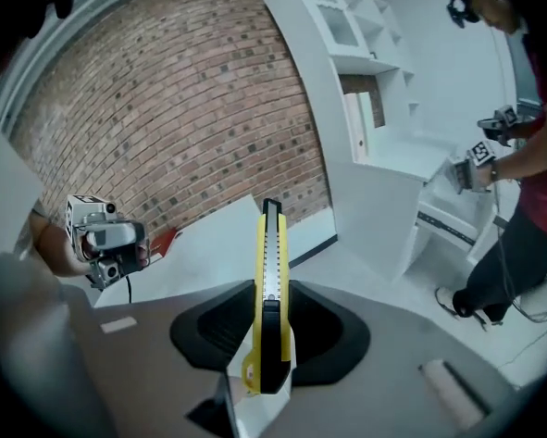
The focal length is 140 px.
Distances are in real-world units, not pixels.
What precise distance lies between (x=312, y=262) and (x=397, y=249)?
707 millimetres

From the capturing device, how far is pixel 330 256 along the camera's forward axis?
113.3cm

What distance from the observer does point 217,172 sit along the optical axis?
2.368ft

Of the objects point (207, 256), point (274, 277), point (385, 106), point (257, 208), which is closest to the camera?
point (274, 277)

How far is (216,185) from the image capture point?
74.9 centimetres

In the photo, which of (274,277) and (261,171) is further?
(261,171)

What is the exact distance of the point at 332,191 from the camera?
2.983ft

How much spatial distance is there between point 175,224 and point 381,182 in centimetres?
112.5

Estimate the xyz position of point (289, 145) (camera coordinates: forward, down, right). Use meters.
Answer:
(0.777, -0.441, 0.094)

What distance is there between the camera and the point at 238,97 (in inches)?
22.68

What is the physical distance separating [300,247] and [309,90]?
3.563 ft

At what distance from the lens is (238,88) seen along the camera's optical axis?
1.813ft

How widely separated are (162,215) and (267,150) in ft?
2.414

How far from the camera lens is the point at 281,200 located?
92.4 centimetres

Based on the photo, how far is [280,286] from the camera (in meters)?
0.105

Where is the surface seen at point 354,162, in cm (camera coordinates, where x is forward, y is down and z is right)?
(59.9, -27.8, 40.2)

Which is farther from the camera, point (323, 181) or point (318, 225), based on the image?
point (318, 225)

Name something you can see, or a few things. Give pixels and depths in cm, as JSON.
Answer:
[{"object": "knife", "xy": [269, 284], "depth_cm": 10.5}]
